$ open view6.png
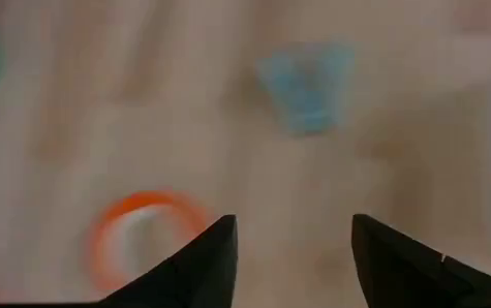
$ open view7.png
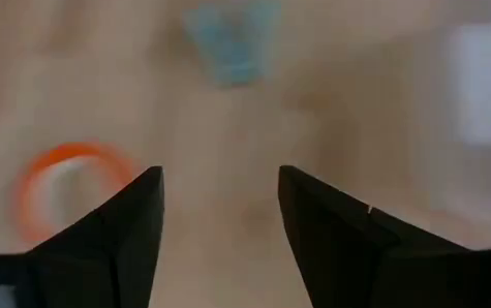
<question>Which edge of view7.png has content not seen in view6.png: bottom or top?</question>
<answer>Bottom</answer>
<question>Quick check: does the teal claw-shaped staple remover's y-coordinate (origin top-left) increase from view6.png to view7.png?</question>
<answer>No</answer>
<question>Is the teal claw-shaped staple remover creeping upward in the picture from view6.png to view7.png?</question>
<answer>Yes</answer>
